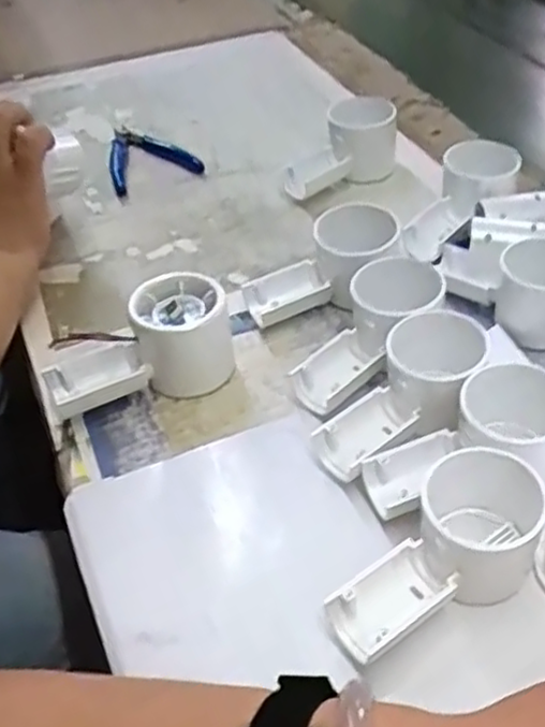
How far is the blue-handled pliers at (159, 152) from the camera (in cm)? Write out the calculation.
Edge pixels: (108, 165), (204, 165)
Actual size across the view ~ 8.9 cm
Apparent size = 204 - 108 = 96 px
Focal length ~ 740 px
Depth = focal length * actual size / apparent size = 740 * 8.9 / 96 = 68.6 cm
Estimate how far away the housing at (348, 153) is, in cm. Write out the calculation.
Edge pixels: (287, 167), (394, 166)
Actual size across the view ~ 9.1 cm
Apparent size = sqrt((394 - 287)**2 + (167 - 166)**2) = 107 px
Depth = focal length * actual size / apparent size = 740 * 9.1 / 107 = 62.9 cm
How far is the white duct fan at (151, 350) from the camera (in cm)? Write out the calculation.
Edge pixels: (40, 373), (232, 340)
Actual size across the view ~ 12.0 cm
Apparent size = sqrt((232 - 40)**2 + (373 - 340)**2) = 195 px
Depth = focal length * actual size / apparent size = 740 * 12.0 / 195 = 45.5 cm
